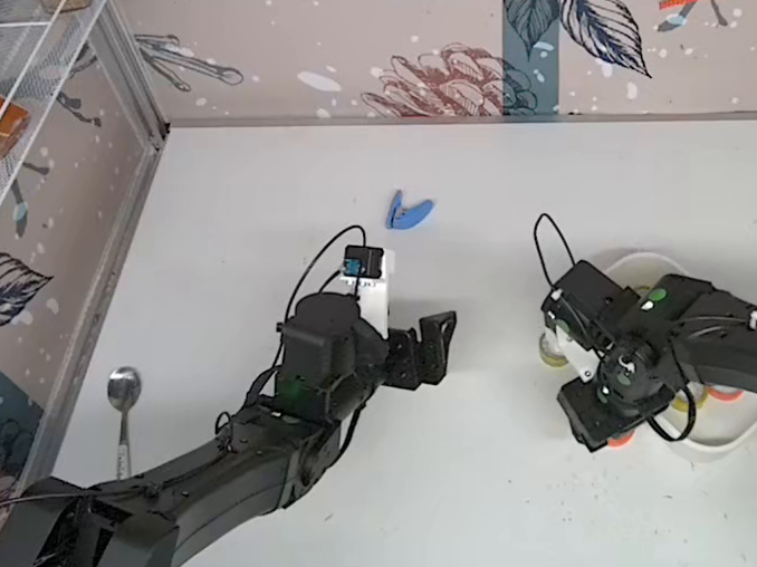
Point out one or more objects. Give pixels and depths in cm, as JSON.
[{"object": "blue tape dispenser", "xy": [402, 215], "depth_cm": 109.2}]
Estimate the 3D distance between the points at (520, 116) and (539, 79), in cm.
7.1
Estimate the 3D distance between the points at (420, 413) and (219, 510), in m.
0.399
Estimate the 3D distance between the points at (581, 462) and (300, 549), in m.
0.314
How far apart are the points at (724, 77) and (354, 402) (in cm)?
76.8
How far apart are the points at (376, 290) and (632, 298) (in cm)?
25.4
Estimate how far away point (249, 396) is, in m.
0.706
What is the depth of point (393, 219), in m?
1.083
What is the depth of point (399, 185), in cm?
115.2
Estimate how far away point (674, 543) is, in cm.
84.5
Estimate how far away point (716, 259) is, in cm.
107.4
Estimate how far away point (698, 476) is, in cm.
88.8
